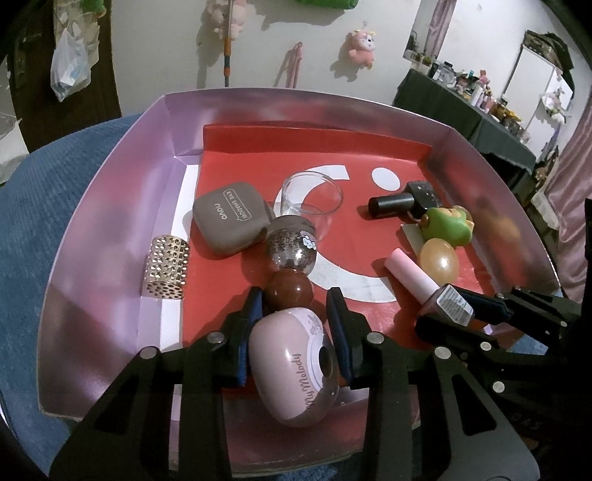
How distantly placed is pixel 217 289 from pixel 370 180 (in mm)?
171

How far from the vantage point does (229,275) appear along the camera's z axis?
0.134m

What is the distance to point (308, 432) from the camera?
85 millimetres

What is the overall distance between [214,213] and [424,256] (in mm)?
148

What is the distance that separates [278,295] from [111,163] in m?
0.117

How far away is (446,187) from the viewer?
228 millimetres

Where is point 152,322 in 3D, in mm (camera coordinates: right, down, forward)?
(-82, 50, 107)

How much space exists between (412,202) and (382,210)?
0.108 feet

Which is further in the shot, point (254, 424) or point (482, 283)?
point (482, 283)

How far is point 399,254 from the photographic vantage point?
5.75 inches

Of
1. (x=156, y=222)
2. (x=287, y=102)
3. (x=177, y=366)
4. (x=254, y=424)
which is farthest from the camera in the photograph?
(x=287, y=102)

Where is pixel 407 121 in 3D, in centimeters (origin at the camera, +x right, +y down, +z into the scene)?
(12.1, -12.3, 20.0)

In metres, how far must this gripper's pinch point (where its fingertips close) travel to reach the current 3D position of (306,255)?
0.027

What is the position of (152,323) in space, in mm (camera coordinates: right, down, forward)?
(-82, 50, 107)

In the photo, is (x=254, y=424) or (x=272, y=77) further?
(x=272, y=77)

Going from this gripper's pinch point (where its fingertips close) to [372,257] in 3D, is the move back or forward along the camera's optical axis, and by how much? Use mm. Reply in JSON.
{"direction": "forward", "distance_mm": 29}

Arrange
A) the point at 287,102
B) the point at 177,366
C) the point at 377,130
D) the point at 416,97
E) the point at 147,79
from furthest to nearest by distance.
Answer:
1. the point at 416,97
2. the point at 147,79
3. the point at 377,130
4. the point at 287,102
5. the point at 177,366

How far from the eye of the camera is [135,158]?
4.73 inches

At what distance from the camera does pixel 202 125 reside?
0.177m

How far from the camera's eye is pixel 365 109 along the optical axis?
188mm

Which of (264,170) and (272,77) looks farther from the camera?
(272,77)

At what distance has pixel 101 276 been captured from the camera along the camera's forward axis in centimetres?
8.2

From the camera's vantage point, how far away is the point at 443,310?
110 millimetres

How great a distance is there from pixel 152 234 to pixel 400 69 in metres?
1.674

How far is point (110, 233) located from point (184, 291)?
0.055 m

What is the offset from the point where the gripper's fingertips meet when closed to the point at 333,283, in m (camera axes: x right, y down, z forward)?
(0.025, -0.005, 0.012)

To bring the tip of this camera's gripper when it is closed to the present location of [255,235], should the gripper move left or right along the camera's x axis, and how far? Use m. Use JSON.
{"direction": "left", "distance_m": 0.023}
